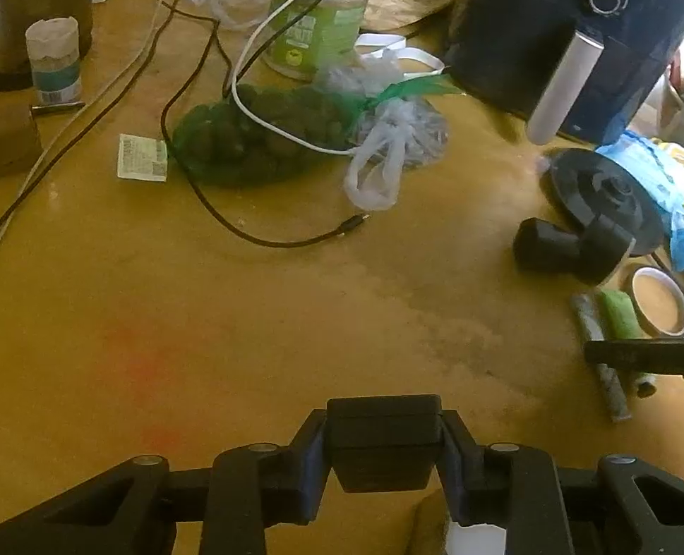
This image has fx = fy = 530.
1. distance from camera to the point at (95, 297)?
roughly 28.5 cm
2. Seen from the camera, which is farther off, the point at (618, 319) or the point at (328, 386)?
the point at (618, 319)
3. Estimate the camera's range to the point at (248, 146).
roughly 36.1 cm
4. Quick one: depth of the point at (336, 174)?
roughly 40.0 cm
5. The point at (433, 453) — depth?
roughly 12.0 cm
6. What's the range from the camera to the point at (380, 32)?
roughly 54.8 cm
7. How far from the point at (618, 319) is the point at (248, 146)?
roughly 29.3 cm
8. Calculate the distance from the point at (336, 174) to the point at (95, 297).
roughly 20.1 cm
